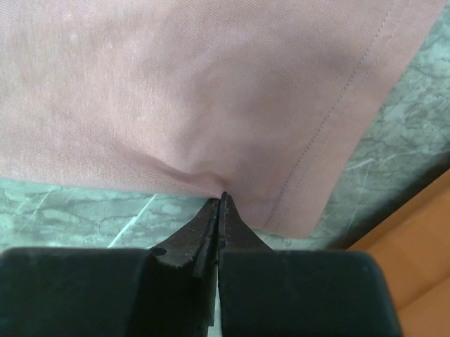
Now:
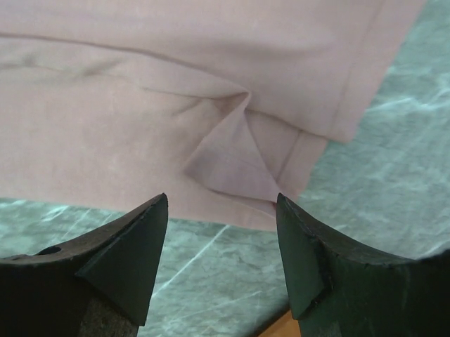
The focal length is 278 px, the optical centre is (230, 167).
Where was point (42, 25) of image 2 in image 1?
out of view
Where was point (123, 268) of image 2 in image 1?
on the gripper
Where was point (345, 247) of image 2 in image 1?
on the gripper
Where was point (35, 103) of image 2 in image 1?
out of view
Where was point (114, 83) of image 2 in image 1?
out of view
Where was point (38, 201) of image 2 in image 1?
out of view
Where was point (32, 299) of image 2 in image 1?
on the gripper
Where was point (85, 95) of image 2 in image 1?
out of view
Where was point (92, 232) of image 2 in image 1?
on the gripper
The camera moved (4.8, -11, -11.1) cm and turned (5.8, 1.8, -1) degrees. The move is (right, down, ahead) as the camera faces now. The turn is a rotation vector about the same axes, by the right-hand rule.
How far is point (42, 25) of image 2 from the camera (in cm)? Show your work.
Same point in image 1: out of view, so can't triangulate
Depth ≈ 14.9 cm
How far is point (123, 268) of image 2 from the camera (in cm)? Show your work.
Same point in image 1: it moves with the camera, so can't triangulate
Depth ≈ 8.9 cm
